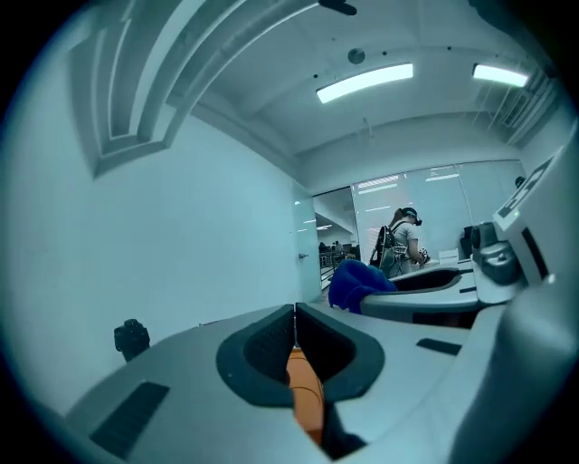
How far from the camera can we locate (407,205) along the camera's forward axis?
6.749 ft

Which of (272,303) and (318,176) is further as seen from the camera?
(318,176)

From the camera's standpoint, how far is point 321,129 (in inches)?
89.57

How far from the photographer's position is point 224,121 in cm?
143.5

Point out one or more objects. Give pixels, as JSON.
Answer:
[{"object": "orange box", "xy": [306, 391]}]

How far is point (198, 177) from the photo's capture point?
1056mm

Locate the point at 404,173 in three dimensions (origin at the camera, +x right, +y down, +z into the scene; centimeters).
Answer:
(216.4, -116.4, 204.8)

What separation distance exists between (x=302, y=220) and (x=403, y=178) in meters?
2.151

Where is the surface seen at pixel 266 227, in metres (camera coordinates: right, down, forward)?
(-0.333, -0.092, 1.751)

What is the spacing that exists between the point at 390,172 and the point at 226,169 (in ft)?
9.002

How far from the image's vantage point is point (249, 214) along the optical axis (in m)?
1.527

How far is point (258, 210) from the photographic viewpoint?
1665 mm

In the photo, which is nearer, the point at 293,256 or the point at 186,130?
the point at 186,130

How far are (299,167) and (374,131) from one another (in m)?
1.797

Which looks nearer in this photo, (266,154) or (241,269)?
(241,269)

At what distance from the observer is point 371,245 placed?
2392 millimetres

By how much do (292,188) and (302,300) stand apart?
202.8cm

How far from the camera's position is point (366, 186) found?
2.491 m
